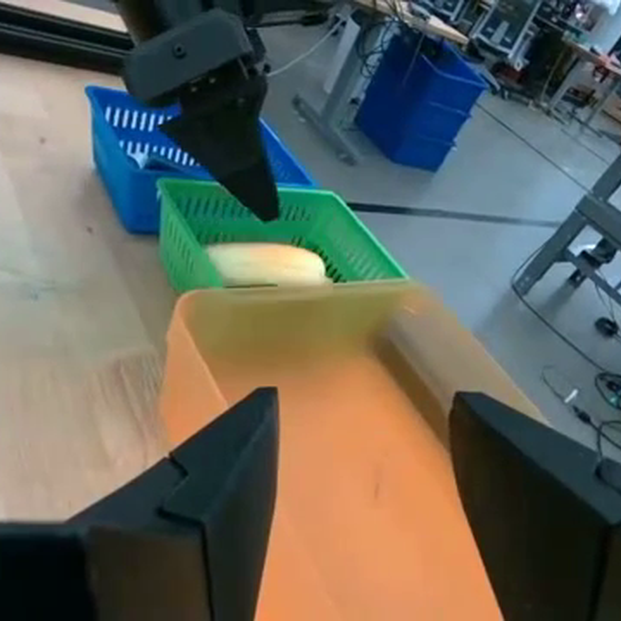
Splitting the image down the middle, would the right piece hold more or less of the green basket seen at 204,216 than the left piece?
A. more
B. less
B
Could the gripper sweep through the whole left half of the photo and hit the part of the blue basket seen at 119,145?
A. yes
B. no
A
